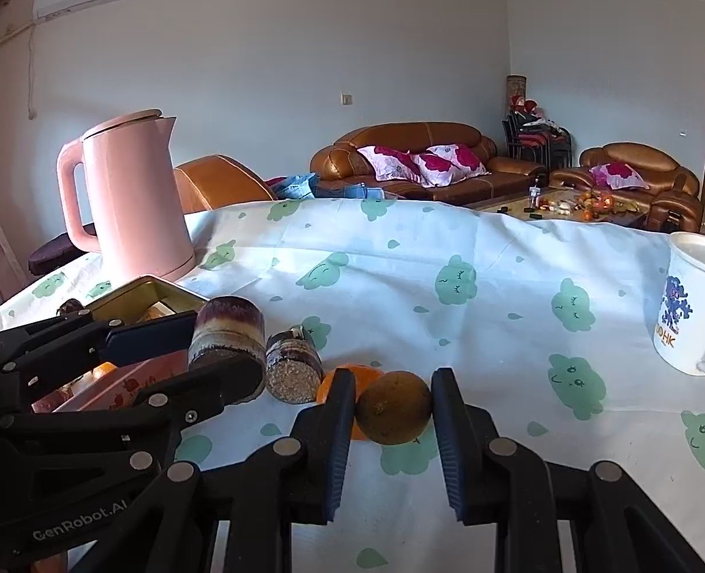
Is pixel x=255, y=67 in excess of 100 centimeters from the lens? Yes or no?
Yes
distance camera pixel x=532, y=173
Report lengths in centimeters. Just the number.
293.6
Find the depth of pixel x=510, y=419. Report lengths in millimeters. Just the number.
190
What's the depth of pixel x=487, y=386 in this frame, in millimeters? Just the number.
219
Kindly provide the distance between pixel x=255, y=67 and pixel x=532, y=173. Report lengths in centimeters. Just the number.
260.3
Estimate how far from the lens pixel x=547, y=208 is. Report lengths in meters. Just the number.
1.643
